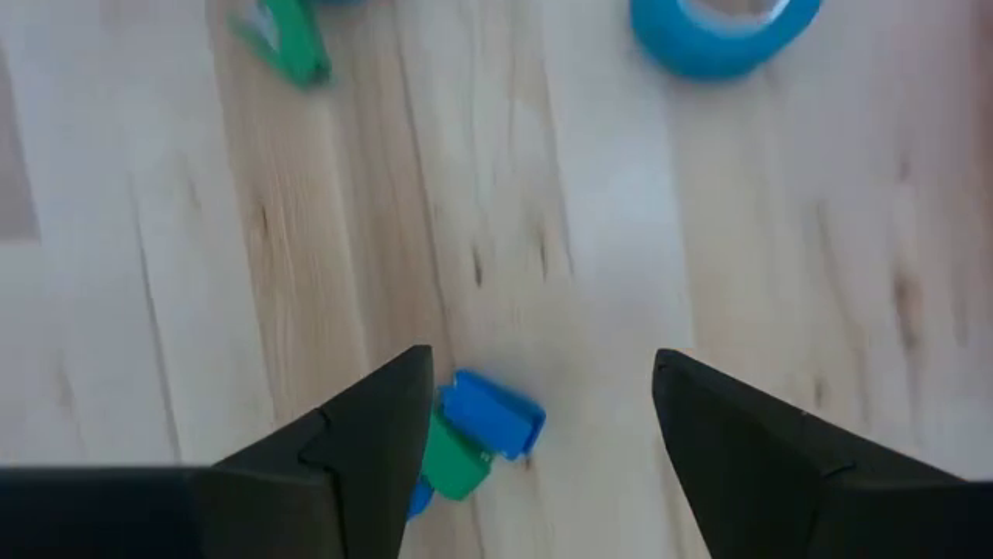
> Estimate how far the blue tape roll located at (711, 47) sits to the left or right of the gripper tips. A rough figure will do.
6 centimeters right
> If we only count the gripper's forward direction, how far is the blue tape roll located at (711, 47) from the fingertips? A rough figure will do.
about 9 centimeters
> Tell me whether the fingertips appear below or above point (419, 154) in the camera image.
below
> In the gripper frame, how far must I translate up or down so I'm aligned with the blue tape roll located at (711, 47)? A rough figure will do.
7 centimeters up
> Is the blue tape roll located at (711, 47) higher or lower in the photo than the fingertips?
higher
